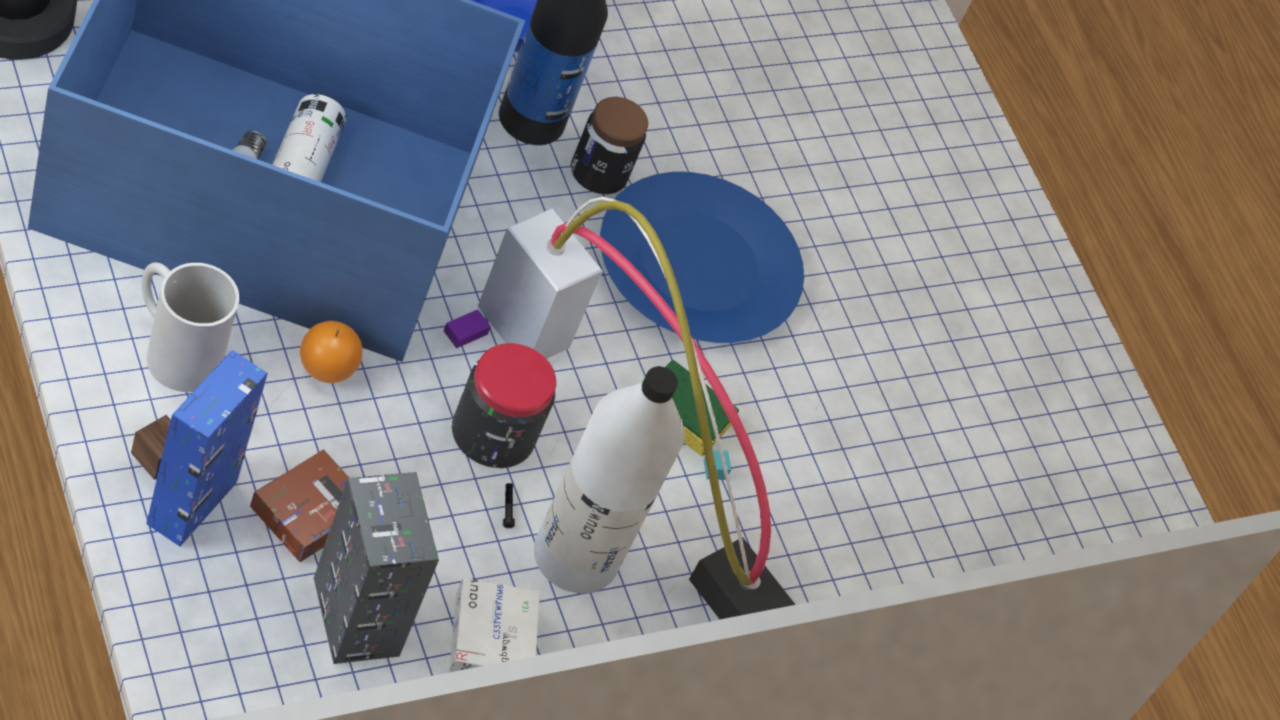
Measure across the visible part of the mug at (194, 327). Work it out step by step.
True size ≈ 7.9 cm
Edge pixels: (152, 327), (231, 327)
Apparent size = 231 - 152 = 79 px
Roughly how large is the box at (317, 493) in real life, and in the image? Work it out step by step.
True size ≈ 9.3 cm
Edge pixels: (274, 532), (343, 471)
Apparent size = √((343 - 274)² + (532 - 471)²) = 92 px
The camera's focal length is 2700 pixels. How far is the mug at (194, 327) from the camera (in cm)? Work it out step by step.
Distance from the camera = focal length · true size / apparent size = 2700 · 7.9 / 79 = 270.0 cm
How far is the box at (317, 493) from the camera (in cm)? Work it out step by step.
Distance from the camera = focal length · true size / apparent size = 2700 · 9.3 / 92 = 272.9 cm
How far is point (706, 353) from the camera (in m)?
2.866
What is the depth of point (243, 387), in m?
2.453
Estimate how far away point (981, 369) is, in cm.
295.7
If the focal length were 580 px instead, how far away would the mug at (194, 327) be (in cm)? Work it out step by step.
Distance from the camera = focal length · true size / apparent size = 580 · 7.9 / 79 = 58.0 cm
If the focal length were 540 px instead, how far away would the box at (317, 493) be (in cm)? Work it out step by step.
Distance from the camera = focal length · true size / apparent size = 540 · 9.3 / 92 = 54.6 cm
